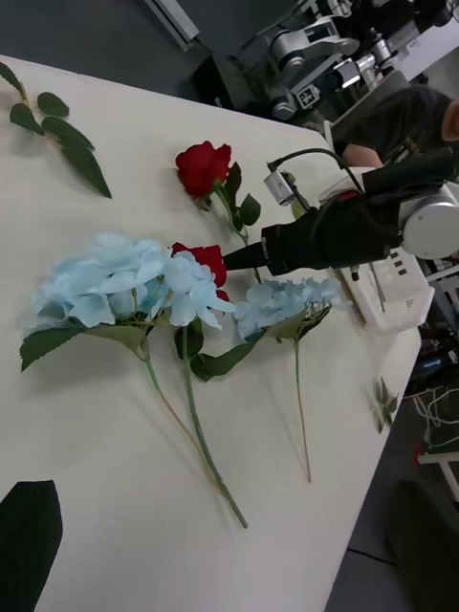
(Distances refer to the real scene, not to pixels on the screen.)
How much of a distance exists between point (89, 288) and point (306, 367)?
417mm

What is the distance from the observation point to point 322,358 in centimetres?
66.5

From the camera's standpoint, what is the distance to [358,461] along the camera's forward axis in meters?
0.629

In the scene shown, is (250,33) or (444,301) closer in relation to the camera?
(250,33)

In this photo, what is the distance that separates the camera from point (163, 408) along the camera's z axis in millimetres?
384

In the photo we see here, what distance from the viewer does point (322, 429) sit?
22.98 inches

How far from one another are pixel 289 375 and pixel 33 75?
0.501 meters

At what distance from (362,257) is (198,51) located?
256.7 centimetres

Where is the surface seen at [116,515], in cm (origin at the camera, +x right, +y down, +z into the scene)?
(-9.3, 17.6, 31.1)

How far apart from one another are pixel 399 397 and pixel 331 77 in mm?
1722

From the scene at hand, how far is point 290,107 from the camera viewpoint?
223.7 cm

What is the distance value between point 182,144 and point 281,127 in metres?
0.447

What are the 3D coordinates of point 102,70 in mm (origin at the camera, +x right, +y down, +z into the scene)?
(-562, -1069, 1678)

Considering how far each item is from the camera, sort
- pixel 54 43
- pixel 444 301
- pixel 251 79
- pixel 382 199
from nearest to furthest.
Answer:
pixel 382 199 < pixel 54 43 < pixel 251 79 < pixel 444 301

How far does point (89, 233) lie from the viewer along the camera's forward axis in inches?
15.49

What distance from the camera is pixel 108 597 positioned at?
0.938 ft

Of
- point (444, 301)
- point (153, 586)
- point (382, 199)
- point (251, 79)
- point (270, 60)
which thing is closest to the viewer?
point (153, 586)

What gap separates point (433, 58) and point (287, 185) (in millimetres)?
2900

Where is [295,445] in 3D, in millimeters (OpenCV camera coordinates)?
(94, 193, 520)

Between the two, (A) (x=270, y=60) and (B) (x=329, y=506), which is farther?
(A) (x=270, y=60)

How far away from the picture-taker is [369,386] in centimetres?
76.3

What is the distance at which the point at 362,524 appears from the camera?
74.07 inches

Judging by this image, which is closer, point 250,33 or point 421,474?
point 421,474
